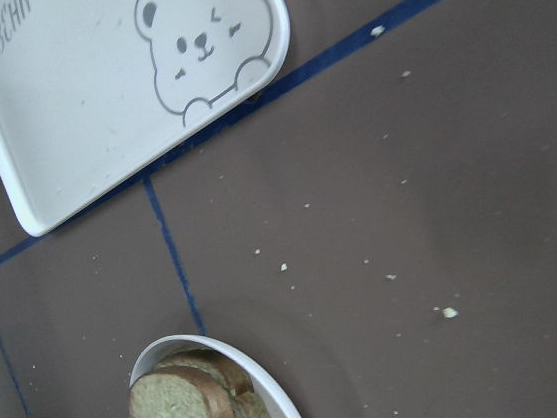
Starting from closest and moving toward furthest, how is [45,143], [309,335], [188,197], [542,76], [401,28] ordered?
[542,76], [401,28], [309,335], [188,197], [45,143]

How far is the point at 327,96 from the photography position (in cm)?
27.6

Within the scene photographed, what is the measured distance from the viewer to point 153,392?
36.4cm

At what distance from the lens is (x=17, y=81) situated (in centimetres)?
47.1

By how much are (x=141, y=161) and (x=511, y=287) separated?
0.913 feet

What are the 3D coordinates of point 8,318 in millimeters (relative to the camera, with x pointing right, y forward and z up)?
(-347, 604, -141)

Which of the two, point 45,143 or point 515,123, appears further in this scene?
point 45,143

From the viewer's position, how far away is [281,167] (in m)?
0.306

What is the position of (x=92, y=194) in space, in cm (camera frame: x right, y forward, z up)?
(-16.8, 42.6, 1.3)

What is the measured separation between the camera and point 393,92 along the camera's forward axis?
0.830ft

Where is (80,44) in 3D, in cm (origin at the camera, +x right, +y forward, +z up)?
(-16.8, 40.1, 14.0)

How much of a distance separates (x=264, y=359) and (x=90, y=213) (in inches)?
8.75

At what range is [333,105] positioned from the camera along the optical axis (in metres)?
0.275

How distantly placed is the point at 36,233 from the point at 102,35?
224mm

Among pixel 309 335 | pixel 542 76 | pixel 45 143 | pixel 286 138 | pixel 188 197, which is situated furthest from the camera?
pixel 45 143

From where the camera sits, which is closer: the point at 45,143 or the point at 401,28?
the point at 401,28

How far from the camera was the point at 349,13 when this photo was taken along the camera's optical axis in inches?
10.17

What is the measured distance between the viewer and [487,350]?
0.821 feet

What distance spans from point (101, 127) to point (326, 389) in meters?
0.284

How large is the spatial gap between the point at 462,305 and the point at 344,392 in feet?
0.360

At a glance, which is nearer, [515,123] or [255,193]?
[515,123]

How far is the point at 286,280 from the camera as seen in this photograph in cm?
32.3

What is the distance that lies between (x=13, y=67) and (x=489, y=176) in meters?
0.457
